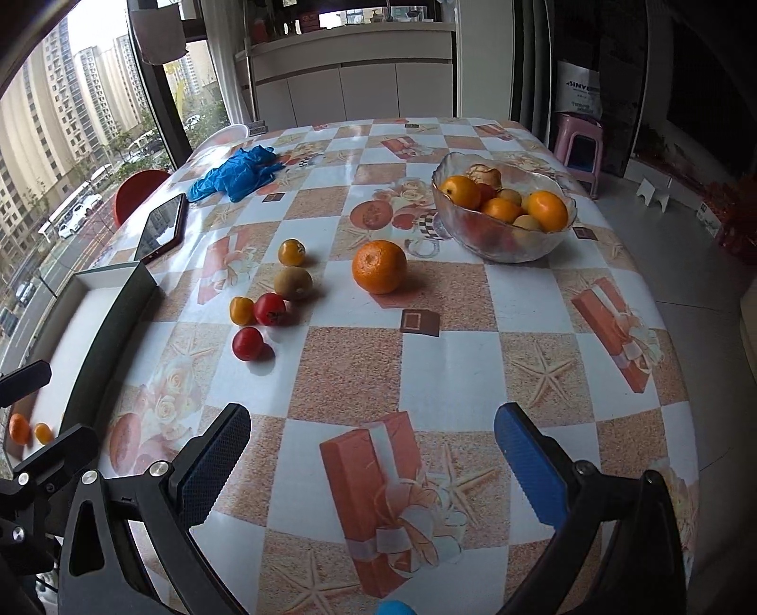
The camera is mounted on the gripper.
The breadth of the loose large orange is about 3.8cm.
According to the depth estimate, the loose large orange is 18.6cm from the camera.
